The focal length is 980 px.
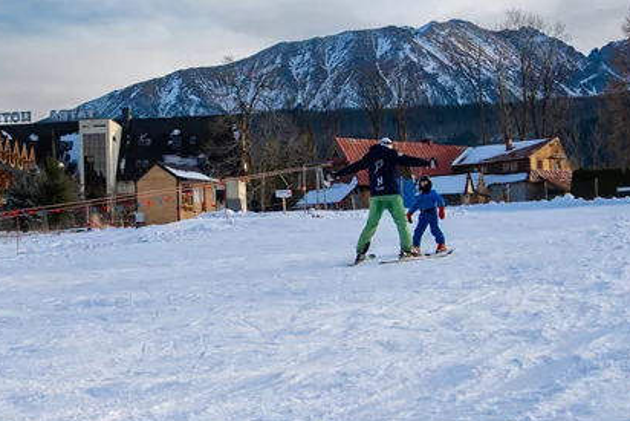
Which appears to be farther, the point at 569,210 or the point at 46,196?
the point at 46,196

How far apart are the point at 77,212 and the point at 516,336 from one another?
3295 cm

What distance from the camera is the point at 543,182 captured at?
66.3 m

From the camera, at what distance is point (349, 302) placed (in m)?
11.7

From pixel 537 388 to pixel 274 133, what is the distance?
66.3 meters

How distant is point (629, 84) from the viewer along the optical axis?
60.8m

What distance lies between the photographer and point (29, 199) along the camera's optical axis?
40.7 metres

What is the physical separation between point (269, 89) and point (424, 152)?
649 inches

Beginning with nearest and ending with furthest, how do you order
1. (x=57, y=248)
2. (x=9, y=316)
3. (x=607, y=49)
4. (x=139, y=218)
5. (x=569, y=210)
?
1. (x=9, y=316)
2. (x=57, y=248)
3. (x=569, y=210)
4. (x=139, y=218)
5. (x=607, y=49)

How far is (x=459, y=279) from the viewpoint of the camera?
1337 cm

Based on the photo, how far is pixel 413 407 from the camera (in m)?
6.80

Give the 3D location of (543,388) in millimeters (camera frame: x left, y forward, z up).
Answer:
(-1636, 7268, -1276)

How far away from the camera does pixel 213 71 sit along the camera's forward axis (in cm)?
6223

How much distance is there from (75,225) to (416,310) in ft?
92.2

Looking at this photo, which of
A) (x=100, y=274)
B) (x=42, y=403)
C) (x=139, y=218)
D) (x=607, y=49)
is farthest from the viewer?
(x=607, y=49)

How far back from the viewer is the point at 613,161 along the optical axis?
264 feet

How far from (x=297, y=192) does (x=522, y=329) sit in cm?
4625

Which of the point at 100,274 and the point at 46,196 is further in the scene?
the point at 46,196

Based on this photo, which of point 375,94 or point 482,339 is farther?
point 375,94

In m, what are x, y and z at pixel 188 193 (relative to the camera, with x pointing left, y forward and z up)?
(6.83, 52.46, 0.91)

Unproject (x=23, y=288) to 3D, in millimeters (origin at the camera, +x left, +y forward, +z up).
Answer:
(4452, 14638, -1199)

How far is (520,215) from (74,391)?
2112 cm

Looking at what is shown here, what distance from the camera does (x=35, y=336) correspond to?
10169mm
